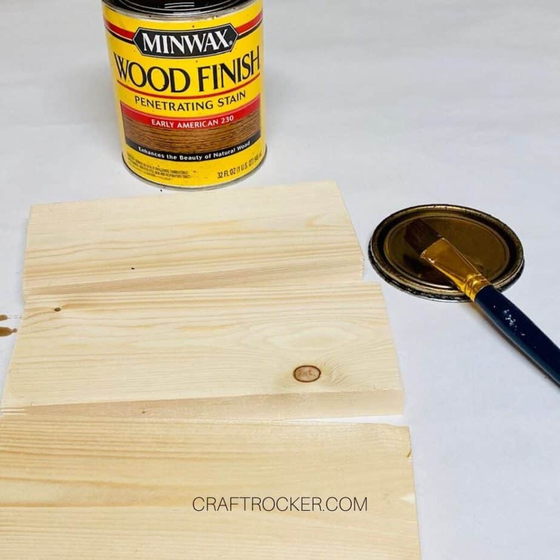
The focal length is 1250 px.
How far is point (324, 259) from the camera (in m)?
0.777
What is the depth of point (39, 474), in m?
0.667
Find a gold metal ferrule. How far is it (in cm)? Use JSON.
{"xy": [456, 267], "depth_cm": 76.7}
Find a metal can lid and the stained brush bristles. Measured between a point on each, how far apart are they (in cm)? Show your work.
Metal can lid: at (461, 233), depth ≈ 82.5 cm
Stained brush bristles: at (420, 236), depth ≈ 78.9 cm
Gap across the image ≈ 3.1 cm
Depth gap = 82.5 - 78.9 = 3.6 cm
Total distance = √(gap across the image² + depth gap²) = √(3.1² + 3.6²) = 4.8 cm
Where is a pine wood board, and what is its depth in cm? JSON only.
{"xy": [193, 240], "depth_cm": 79.3}
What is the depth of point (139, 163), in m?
0.859
